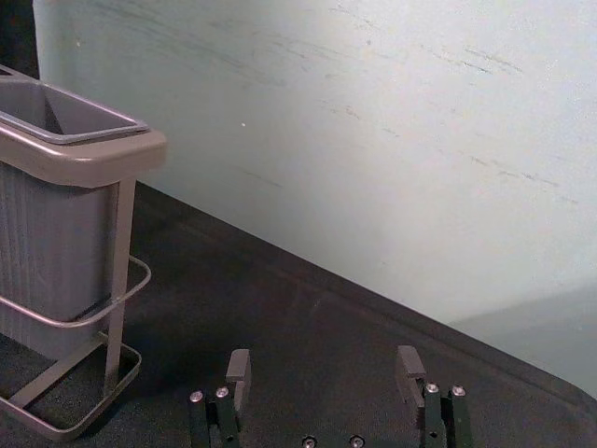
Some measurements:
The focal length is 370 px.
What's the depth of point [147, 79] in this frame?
Estimated at 0.743 m.

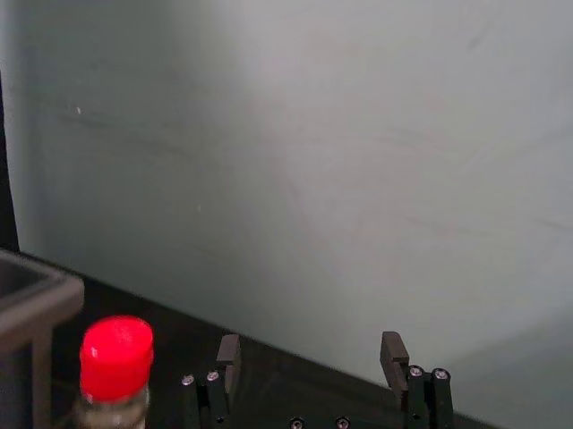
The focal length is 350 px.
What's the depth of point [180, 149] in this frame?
Estimated at 0.726 m.

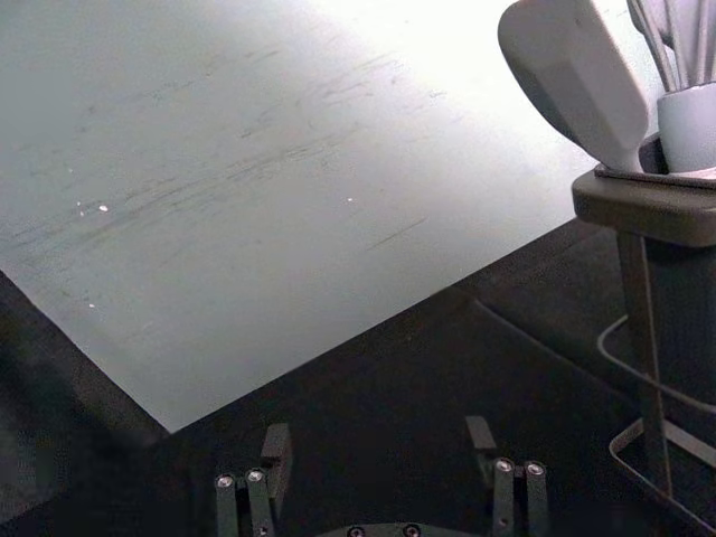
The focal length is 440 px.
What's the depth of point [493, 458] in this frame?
Estimated at 0.141 m.

